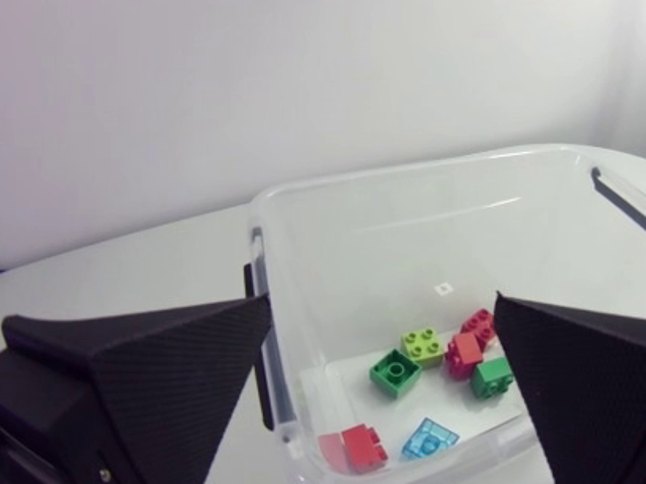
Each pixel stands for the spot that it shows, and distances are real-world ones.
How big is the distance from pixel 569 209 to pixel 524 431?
0.816 feet

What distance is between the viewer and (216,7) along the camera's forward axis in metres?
0.366

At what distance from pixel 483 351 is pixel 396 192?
18.7 centimetres

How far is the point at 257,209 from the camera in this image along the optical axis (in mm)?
213

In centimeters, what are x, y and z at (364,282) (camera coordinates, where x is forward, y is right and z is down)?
(27.4, 3.2, 3.1)

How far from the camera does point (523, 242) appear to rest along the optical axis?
0.953 feet

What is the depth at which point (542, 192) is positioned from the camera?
0.265m

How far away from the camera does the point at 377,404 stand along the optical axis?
28.7 centimetres

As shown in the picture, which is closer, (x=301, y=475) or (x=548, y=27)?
(x=301, y=475)

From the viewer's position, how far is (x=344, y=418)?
0.279 metres

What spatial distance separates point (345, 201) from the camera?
0.237 m

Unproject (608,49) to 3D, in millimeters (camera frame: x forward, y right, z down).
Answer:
(566, 675, -461)

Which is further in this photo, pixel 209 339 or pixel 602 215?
pixel 602 215

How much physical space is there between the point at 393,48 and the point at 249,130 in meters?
0.245

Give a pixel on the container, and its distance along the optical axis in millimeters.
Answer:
(412,174), 237 millimeters

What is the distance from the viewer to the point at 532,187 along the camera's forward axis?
0.857ft

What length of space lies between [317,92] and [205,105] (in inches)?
6.36

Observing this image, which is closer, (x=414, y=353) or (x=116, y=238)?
(x=414, y=353)
